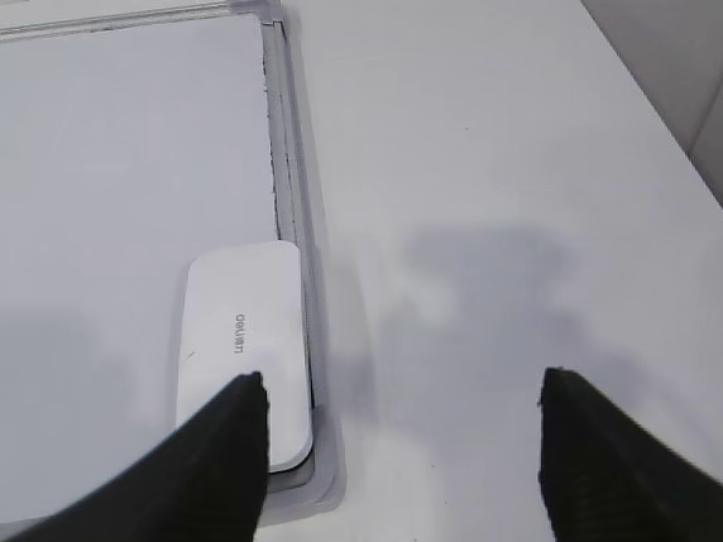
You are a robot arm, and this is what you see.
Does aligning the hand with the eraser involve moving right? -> no
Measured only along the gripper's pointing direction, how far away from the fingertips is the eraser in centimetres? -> 16.6
